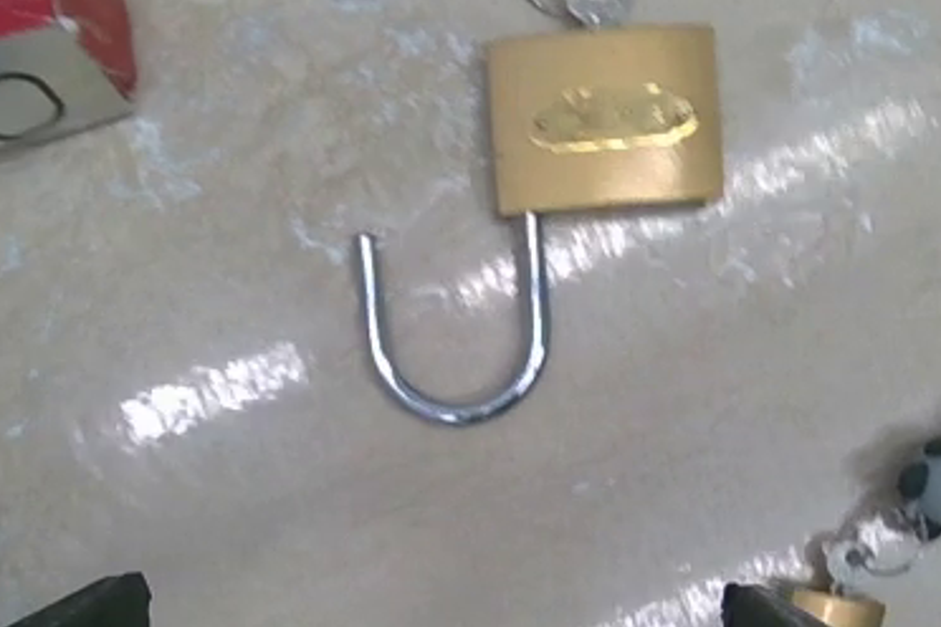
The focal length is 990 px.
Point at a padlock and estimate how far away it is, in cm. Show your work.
Location: (603, 115)
Edge pixels: (491, 127), (720, 111)
Size in pixels = √((720 - 491)² + (127 - 111)²) = 230 px
True size ≈ 6.7 cm
Depth = focal length × true size / size in pixels = 990 × 6.7 / 230 = 28.8 cm
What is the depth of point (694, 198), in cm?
28.6
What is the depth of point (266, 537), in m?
0.299
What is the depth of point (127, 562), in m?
0.297
